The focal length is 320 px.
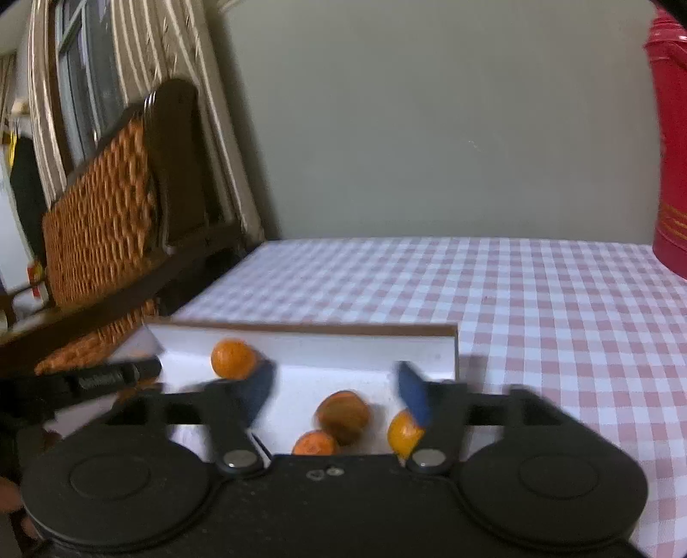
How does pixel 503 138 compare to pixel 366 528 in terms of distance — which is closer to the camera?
pixel 366 528

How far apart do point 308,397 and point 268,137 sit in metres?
0.51

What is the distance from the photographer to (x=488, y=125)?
0.37 meters

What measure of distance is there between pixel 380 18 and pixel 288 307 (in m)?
0.46

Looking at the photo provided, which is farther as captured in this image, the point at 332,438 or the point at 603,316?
the point at 603,316

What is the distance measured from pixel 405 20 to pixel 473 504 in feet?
1.76

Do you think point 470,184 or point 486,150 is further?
point 470,184

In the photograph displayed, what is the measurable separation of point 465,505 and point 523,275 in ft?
1.11

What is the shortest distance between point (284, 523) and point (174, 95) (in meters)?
0.67

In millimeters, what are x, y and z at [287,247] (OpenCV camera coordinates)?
(-90, -80, 583)

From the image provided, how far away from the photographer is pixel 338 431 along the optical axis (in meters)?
0.18

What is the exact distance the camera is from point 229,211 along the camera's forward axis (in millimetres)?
619

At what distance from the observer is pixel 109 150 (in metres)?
0.56

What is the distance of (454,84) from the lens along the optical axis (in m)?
0.37

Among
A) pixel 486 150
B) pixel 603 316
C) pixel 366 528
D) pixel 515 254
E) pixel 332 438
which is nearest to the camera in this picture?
pixel 366 528

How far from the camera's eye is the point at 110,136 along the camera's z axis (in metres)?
0.62

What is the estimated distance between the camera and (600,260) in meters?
0.30

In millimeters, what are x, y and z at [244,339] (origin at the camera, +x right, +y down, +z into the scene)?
(-79, 42, 265)

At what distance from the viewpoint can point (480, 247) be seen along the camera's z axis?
404 millimetres

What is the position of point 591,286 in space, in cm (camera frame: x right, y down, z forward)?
(27.3, -0.4, 26.2)

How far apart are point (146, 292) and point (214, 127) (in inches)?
13.59

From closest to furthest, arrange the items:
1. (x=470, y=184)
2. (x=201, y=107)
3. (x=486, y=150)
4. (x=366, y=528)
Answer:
(x=366, y=528) → (x=486, y=150) → (x=470, y=184) → (x=201, y=107)

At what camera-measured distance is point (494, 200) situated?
425 mm
